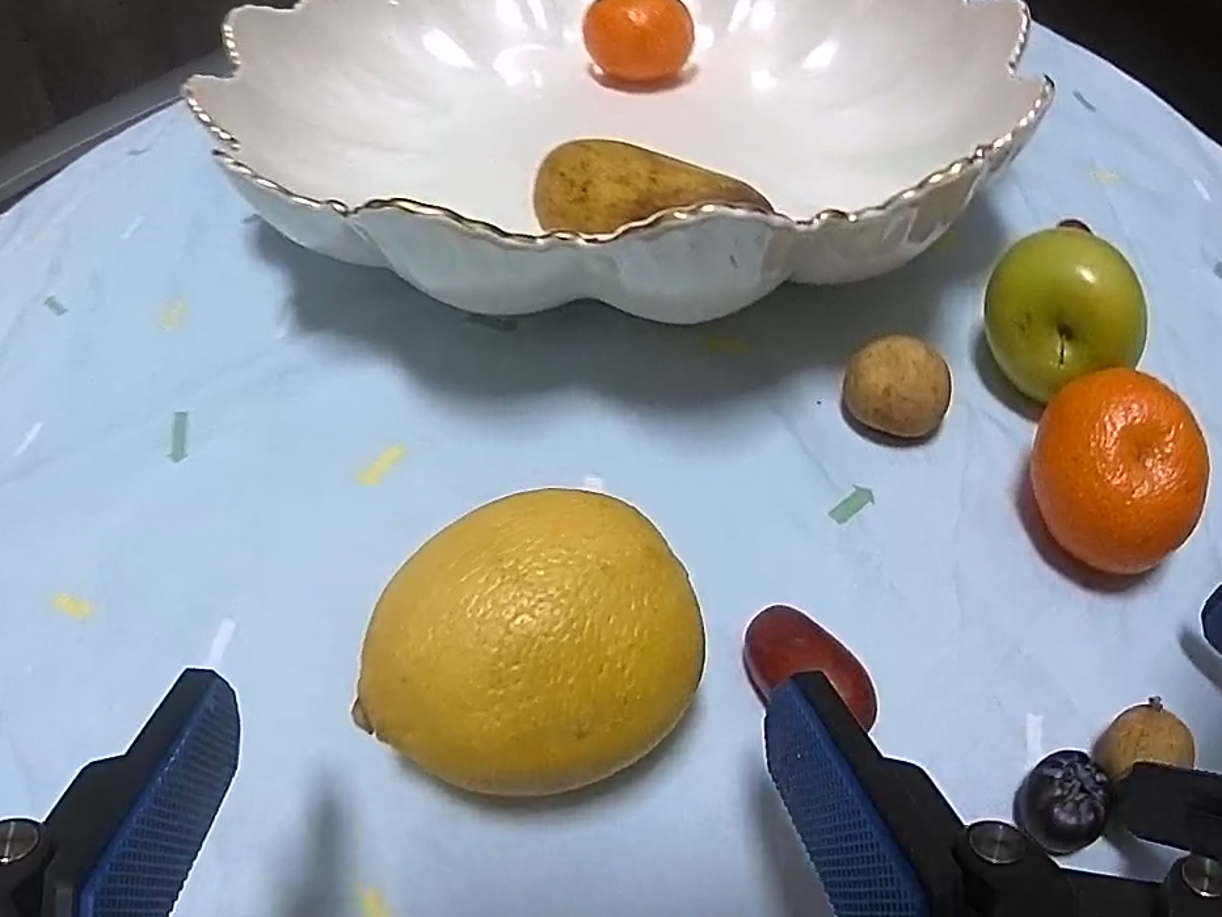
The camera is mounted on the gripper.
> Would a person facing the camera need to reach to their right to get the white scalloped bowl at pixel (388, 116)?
yes
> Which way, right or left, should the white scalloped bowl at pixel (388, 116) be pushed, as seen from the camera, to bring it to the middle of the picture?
right
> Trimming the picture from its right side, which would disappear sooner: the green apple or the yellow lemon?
the green apple
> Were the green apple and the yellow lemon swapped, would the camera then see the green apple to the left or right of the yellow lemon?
left
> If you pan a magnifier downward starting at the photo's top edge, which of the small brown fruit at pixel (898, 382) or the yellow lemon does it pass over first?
the small brown fruit
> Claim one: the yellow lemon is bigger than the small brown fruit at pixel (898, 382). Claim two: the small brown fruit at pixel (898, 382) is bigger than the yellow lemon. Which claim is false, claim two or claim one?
claim two
